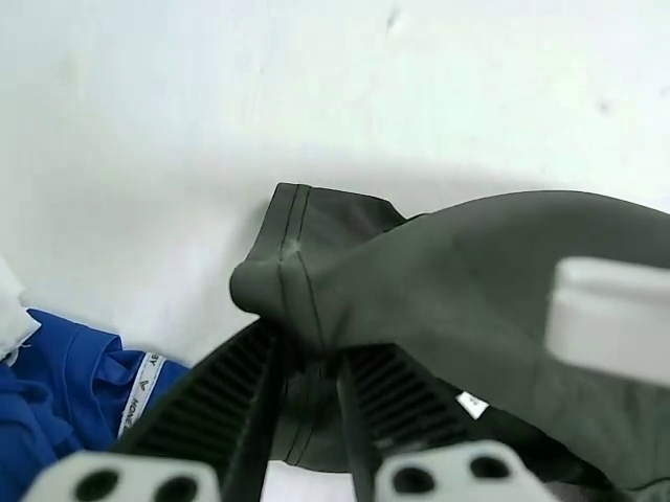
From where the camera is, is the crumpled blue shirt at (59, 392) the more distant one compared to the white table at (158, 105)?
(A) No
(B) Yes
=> A
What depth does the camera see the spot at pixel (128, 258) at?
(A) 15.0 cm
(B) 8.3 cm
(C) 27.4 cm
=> C
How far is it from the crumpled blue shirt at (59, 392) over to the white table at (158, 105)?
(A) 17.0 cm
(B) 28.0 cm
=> A
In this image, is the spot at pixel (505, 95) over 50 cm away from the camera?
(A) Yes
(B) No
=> B
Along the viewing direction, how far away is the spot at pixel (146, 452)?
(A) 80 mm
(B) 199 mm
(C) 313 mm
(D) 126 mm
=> A
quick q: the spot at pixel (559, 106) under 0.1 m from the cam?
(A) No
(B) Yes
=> A
